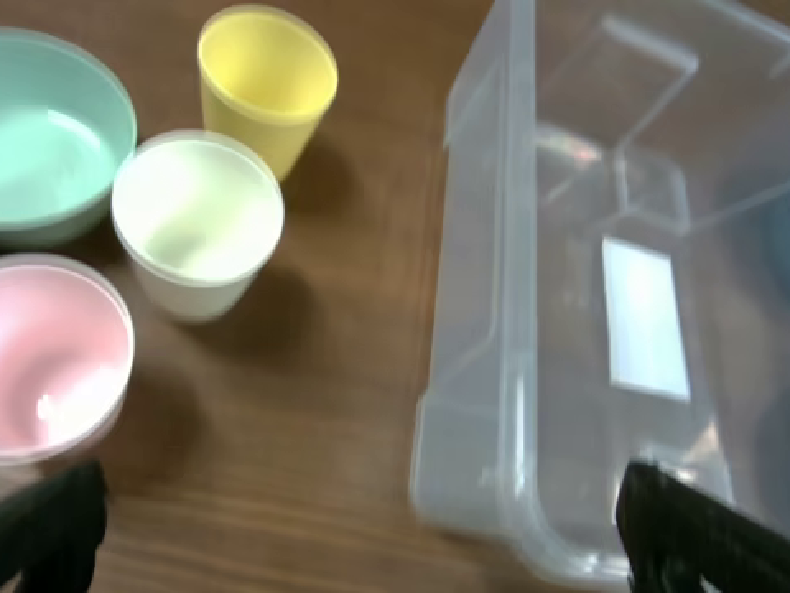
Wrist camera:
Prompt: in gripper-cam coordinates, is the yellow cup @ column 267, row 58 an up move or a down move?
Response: up

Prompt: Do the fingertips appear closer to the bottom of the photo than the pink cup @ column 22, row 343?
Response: yes

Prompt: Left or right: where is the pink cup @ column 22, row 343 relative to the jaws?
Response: left

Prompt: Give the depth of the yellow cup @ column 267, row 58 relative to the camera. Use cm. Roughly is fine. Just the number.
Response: 32

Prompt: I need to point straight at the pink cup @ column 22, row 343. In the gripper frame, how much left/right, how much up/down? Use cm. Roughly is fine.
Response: left by 16 / down by 6

